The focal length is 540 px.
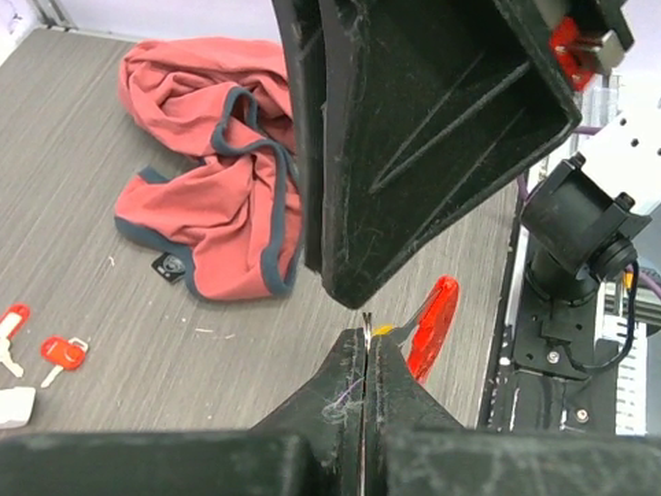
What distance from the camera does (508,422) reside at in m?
0.440

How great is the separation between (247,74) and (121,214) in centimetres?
20.0

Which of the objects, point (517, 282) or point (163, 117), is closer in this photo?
point (517, 282)

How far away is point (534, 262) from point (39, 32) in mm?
749

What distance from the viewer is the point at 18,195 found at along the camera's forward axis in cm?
63.7

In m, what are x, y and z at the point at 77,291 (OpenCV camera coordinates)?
(-0.254, 0.044, 0.557)

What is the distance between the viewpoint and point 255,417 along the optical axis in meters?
0.467

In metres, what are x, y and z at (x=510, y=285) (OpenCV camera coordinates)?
(0.175, 0.037, 0.511)

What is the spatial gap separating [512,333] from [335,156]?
40.3cm

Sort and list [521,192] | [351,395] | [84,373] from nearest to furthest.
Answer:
[351,395], [84,373], [521,192]

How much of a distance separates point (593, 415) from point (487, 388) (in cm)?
9.0

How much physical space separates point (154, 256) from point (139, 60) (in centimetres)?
22.9

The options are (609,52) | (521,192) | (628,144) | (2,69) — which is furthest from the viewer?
(2,69)

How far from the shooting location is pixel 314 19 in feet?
0.463

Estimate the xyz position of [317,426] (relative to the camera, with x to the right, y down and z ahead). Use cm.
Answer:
(-0.2, 2.8, 8.2)

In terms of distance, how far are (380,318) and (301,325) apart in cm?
7.6

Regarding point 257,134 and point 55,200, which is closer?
point 257,134

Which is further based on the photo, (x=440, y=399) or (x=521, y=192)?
(x=521, y=192)

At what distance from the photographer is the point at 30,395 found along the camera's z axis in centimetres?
47.7

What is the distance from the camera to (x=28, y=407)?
0.471 meters

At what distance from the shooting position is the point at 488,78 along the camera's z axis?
0.128m

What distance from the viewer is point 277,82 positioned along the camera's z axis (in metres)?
0.593

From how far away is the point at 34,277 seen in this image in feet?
1.877
